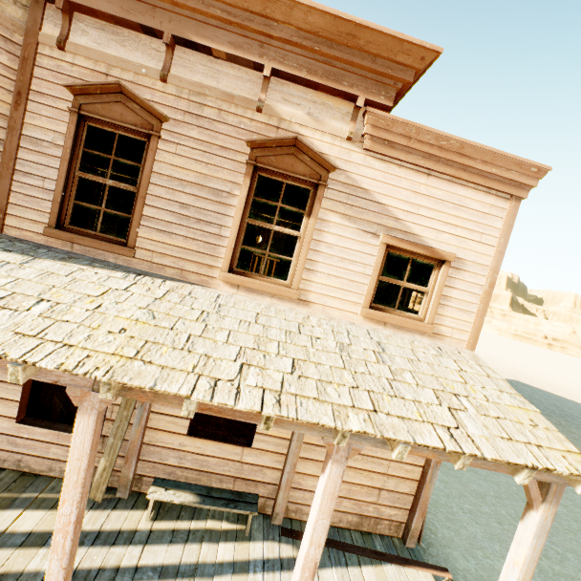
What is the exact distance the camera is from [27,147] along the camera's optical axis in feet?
14.1

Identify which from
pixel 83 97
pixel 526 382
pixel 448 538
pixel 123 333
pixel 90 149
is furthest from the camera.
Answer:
pixel 526 382

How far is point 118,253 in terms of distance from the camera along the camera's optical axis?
4496mm

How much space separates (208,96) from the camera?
442 centimetres

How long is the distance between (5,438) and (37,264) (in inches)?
117

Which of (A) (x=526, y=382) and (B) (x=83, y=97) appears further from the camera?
(A) (x=526, y=382)

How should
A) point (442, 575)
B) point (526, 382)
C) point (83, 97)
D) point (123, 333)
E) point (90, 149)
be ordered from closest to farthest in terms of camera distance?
point (123, 333) → point (83, 97) → point (90, 149) → point (442, 575) → point (526, 382)

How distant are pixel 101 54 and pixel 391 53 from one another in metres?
4.02

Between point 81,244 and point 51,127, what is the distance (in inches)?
66.0

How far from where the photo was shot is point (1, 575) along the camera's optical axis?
3440 millimetres

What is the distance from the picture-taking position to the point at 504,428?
336 centimetres

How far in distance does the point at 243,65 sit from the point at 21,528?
694 cm

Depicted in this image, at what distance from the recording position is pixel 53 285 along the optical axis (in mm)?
3522

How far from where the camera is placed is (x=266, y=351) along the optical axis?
11.5 ft

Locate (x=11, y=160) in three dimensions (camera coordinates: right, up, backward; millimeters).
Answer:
(-3920, 1836, -4251)

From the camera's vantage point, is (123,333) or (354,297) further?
(354,297)

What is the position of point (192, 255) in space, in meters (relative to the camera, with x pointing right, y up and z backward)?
(-1.50, 0.53, -4.65)

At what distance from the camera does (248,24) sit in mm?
4029

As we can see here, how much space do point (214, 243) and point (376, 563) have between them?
5593 millimetres

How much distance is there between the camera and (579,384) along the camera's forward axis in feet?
110

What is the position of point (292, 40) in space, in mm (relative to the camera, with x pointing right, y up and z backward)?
(30, 3385, -4097)

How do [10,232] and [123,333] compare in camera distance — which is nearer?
[123,333]

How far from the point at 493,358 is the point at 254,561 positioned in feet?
131
